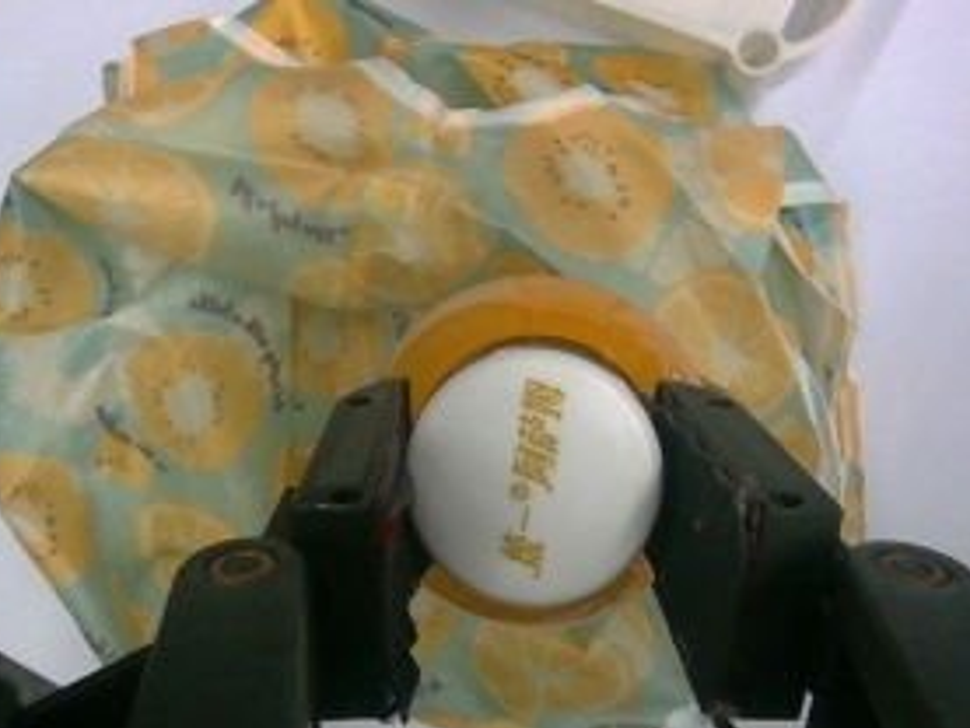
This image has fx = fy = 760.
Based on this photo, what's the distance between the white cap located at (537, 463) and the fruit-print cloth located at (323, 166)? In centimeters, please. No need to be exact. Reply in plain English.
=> That's roughly 16cm.
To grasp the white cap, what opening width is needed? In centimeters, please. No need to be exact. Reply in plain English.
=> Somewhere near 3cm.
